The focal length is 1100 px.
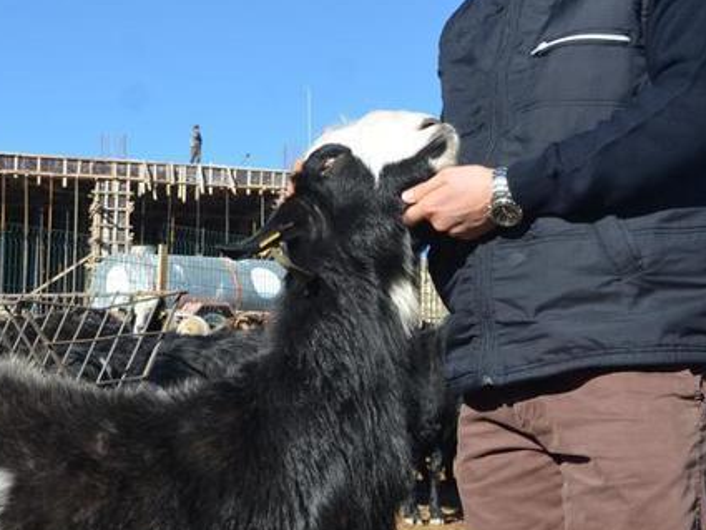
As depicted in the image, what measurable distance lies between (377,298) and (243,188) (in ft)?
109

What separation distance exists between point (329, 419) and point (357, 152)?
2.17ft

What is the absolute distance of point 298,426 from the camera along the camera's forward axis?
8.75 ft

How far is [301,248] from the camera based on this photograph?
9.04 feet

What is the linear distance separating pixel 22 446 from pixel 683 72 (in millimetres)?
1914

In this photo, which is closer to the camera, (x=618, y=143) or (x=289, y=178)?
(x=618, y=143)

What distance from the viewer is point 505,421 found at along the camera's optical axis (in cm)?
245

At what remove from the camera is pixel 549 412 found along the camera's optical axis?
2324 mm

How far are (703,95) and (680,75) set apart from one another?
0.06 m

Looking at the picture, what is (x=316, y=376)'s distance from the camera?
2706 mm

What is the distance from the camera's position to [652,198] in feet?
7.10

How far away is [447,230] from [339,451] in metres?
0.63

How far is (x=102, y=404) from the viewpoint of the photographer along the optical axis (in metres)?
2.98

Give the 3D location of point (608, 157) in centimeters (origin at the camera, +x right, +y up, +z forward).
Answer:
(49, 21, 210)

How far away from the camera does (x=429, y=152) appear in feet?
8.47

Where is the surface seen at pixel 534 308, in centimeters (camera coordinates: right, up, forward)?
(37, -9, 227)

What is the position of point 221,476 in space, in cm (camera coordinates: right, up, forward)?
(-32, -52, 266)

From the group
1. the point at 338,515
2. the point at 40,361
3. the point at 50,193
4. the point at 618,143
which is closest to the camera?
the point at 618,143

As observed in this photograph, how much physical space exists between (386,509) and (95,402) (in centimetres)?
89

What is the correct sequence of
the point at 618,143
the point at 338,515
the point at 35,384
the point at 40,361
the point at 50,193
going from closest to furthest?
the point at 618,143 → the point at 338,515 → the point at 35,384 → the point at 40,361 → the point at 50,193

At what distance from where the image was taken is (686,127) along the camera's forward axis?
82.8 inches

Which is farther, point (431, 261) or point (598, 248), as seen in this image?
point (431, 261)

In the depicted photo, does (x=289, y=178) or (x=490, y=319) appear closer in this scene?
(x=490, y=319)
